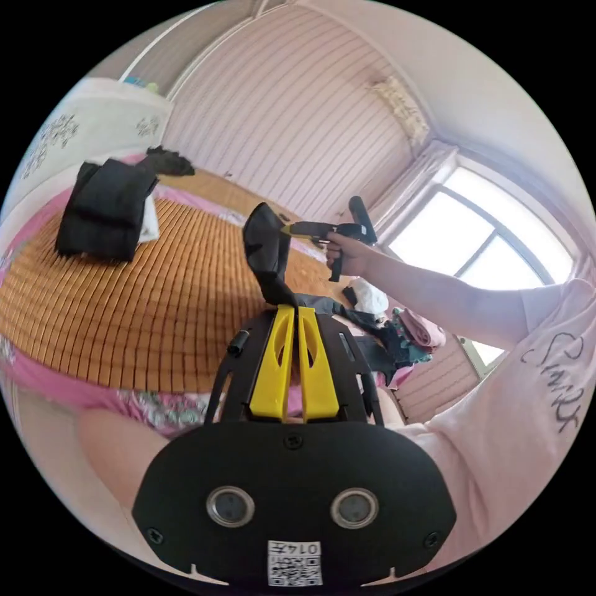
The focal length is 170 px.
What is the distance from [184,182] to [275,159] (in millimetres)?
1158

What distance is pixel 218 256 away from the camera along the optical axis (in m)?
0.634

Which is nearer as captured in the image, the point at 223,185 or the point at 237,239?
the point at 237,239

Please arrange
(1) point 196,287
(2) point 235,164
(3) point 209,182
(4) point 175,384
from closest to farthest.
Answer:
(4) point 175,384, (1) point 196,287, (3) point 209,182, (2) point 235,164

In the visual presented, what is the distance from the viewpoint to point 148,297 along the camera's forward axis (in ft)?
1.110

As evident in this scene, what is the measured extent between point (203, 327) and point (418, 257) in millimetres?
2579

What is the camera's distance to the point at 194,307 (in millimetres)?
419

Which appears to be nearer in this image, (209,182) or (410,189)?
(209,182)

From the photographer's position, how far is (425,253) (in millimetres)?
1957

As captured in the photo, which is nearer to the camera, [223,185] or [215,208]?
[215,208]

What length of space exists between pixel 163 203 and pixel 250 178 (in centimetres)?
145.6

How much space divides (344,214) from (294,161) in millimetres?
1095

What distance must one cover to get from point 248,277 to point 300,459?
0.680m

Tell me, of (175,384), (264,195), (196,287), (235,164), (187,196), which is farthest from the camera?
(264,195)

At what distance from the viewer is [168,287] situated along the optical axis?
1.310 ft

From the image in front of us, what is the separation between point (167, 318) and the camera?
346mm

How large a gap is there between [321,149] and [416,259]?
1897 millimetres

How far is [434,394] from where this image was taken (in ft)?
4.715

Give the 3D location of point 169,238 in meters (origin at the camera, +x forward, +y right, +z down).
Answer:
(0.514, -0.489, -0.246)

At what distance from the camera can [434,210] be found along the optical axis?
183.5 centimetres

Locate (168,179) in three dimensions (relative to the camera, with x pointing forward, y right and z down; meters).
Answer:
(0.831, -0.939, -0.884)

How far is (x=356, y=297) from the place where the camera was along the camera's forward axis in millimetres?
1127

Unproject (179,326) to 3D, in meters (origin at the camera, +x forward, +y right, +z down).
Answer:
(0.357, -0.288, 0.054)
